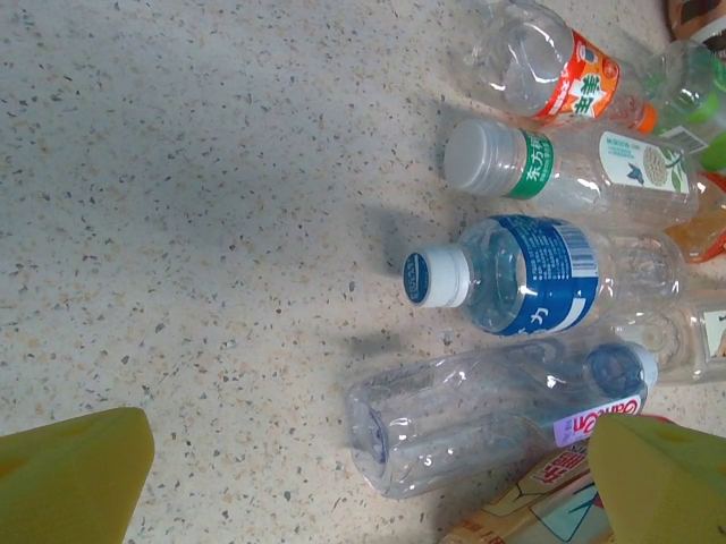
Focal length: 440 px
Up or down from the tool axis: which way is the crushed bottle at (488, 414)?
down
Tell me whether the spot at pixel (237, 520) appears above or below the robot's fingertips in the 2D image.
below
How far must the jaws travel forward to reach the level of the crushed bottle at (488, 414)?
79 millimeters
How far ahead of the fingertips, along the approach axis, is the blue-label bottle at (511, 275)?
117 millimeters
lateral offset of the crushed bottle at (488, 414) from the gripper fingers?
right 53 millimeters
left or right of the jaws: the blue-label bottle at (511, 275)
right
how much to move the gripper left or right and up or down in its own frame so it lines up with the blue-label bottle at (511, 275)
right 66 millimeters, down 23 millimeters
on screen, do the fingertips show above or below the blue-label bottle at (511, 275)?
below
